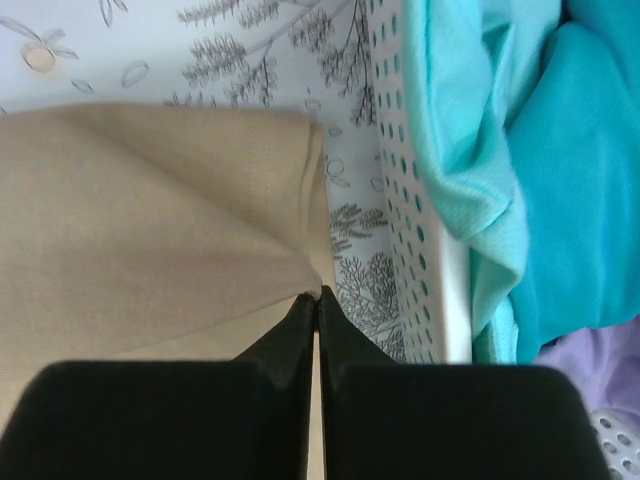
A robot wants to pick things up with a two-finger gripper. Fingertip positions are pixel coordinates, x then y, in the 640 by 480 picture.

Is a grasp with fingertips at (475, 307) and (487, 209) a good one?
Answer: No

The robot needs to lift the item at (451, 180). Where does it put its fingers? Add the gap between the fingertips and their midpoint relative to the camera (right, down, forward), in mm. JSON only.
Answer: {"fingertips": [[411, 317], [545, 229]], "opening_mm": 44, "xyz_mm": [41, 7, 100]}

